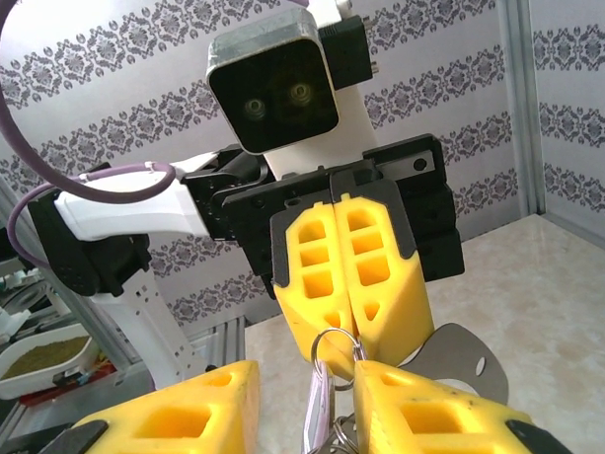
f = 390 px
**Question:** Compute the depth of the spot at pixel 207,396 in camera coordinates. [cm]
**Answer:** 7.2 centimetres

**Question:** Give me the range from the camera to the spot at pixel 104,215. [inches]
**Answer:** 14.8 inches

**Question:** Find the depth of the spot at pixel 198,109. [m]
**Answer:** 0.728 metres

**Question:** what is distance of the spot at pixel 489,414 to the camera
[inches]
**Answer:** 2.5 inches

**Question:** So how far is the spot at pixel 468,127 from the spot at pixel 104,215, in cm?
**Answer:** 73.0 centimetres

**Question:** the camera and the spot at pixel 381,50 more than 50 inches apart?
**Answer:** no

